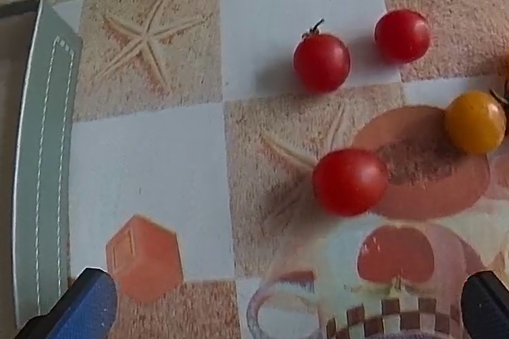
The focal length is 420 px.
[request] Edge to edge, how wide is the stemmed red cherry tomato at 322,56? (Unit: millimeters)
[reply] 19
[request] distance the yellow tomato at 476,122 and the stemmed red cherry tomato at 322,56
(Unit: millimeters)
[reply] 55
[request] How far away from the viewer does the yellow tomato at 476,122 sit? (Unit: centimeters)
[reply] 12.4
